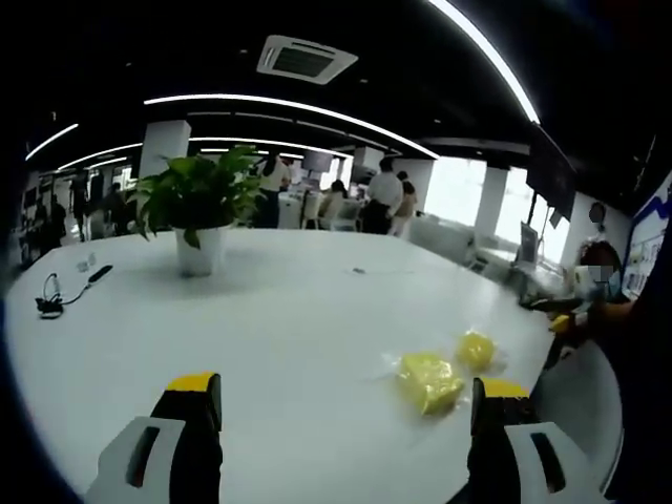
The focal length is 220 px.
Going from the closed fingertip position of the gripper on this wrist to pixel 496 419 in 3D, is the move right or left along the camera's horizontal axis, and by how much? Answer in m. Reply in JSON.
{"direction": "right", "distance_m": 0.061}

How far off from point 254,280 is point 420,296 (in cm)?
45.6

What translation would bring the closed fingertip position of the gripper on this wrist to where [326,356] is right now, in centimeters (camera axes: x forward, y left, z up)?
(20.9, 3.1, -7.9)

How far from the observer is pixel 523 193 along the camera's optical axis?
11.378 ft

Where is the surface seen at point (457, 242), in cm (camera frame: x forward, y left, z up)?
(123.7, -67.1, 19.7)

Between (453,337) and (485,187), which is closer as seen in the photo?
(453,337)

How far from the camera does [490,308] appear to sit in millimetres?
629

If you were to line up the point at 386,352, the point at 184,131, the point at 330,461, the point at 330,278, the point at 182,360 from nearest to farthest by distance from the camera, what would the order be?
the point at 330,461 < the point at 182,360 < the point at 386,352 < the point at 330,278 < the point at 184,131

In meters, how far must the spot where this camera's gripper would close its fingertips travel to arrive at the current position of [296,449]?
0.156

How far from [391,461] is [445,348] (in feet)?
0.895

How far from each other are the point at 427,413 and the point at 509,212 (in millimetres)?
5198

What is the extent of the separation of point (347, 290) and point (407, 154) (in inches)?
254.81

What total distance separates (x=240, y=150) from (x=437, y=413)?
0.641m

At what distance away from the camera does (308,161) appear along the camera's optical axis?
3111 millimetres

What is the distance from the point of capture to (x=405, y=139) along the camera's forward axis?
4.254m

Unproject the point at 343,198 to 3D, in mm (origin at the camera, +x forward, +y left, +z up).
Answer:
(2854, 50, 1003)

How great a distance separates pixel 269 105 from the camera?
11.497ft

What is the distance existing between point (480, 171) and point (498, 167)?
502 mm

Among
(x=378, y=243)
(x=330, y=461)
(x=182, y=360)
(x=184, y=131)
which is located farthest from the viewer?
(x=184, y=131)

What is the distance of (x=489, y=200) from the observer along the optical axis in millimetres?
4179

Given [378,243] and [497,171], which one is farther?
[497,171]

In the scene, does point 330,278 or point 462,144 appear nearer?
point 330,278

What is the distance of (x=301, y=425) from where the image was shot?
0.210m

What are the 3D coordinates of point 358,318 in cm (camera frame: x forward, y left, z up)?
(45.6, -2.3, -9.2)

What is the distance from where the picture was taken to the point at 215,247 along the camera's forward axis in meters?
0.478

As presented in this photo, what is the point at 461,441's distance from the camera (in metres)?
0.199

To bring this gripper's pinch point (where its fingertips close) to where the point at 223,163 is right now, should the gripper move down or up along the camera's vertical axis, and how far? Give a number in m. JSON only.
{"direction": "up", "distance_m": 0.303}
